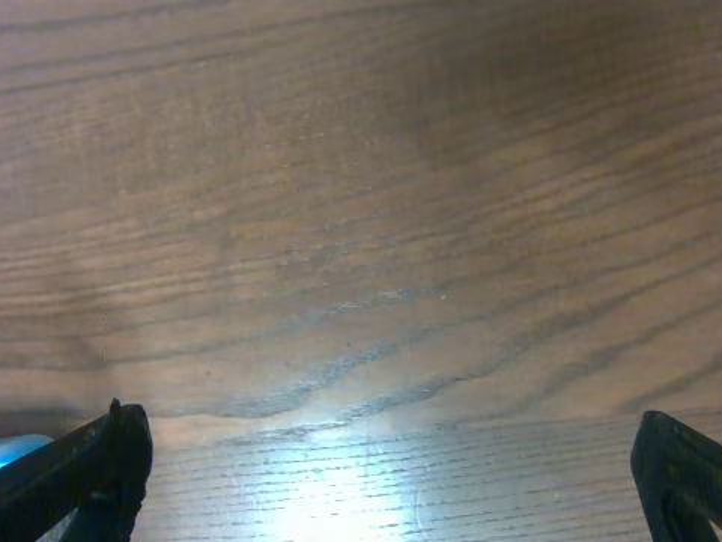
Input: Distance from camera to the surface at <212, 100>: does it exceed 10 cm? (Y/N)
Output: Y
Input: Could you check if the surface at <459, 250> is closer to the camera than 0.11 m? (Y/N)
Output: N
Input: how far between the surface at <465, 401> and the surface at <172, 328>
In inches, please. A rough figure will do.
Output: around 6 in
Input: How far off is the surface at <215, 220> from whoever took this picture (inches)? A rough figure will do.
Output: around 10 in
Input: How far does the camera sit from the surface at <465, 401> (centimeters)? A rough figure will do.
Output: around 22 cm
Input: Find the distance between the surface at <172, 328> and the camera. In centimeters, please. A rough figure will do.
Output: around 25 cm
